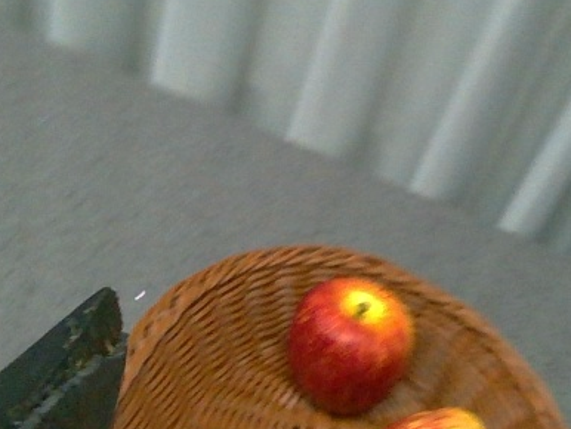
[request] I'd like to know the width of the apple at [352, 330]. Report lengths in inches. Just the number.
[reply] 3.0
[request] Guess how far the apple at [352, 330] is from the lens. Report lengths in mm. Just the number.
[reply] 317
